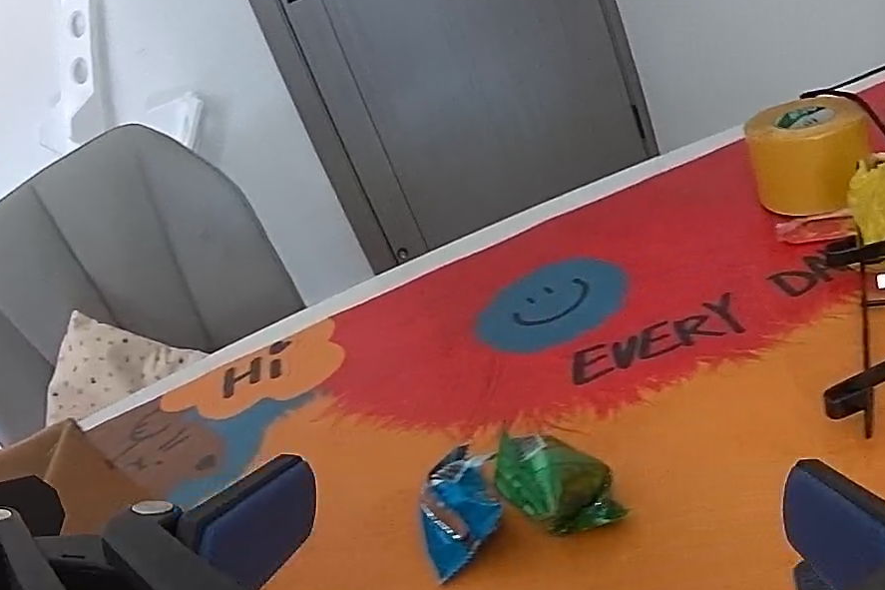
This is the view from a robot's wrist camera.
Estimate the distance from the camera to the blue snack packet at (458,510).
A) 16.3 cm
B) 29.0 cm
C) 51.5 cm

B

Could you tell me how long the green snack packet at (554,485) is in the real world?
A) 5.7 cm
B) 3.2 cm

A

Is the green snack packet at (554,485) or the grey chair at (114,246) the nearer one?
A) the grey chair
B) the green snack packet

B

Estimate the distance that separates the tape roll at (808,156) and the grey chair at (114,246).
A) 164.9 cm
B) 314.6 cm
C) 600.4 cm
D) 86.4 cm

D

